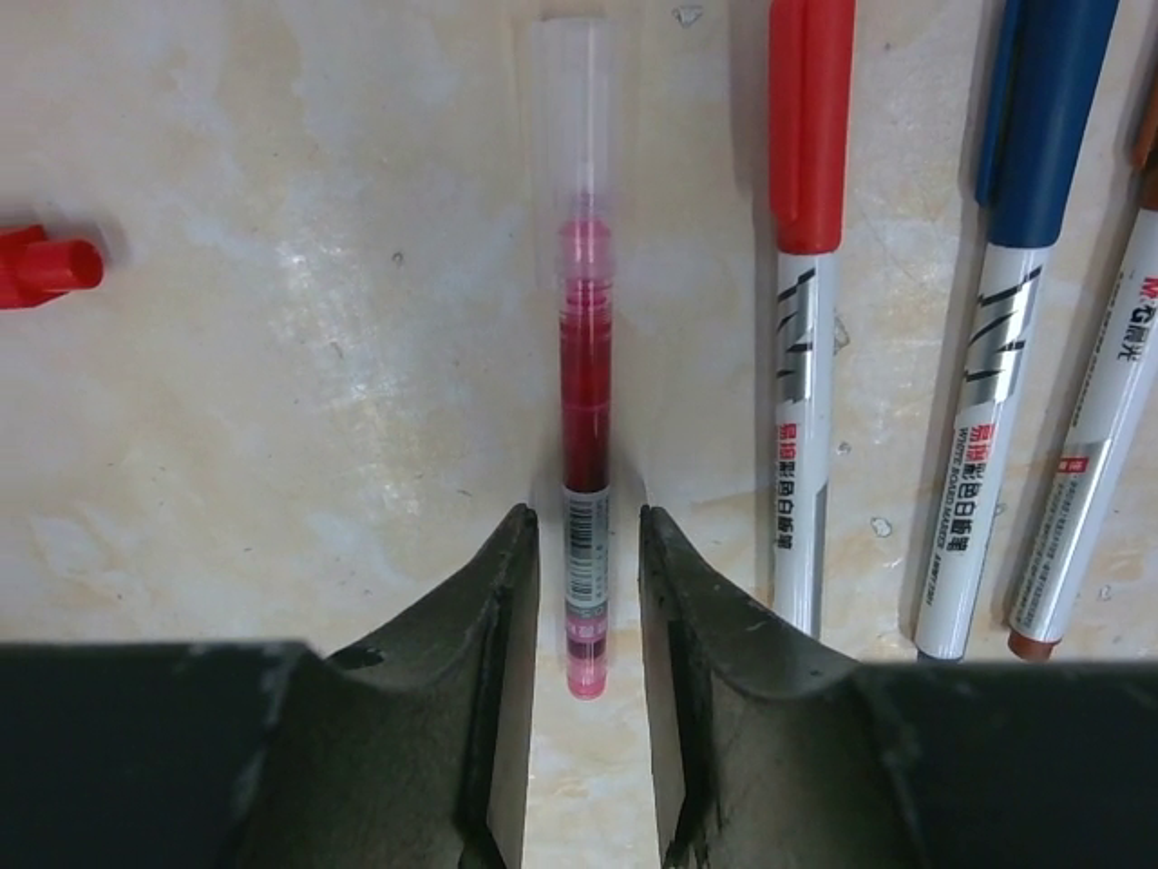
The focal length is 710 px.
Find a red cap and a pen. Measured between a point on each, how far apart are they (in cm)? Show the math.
Red cap: at (809, 44), depth ≈ 10.4 cm
Pen: at (1052, 44), depth ≈ 10.4 cm
Difference in the image plane ≈ 3.6 cm
Depth difference = 10.4 - 10.4 = 0.0 cm
Distance = √(difference in the image plane² + depth difference²) = √(3.6² + 0.0²) = 3.6 cm
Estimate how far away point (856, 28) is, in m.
0.112
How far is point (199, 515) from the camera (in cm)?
15.8
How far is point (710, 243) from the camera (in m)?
0.128
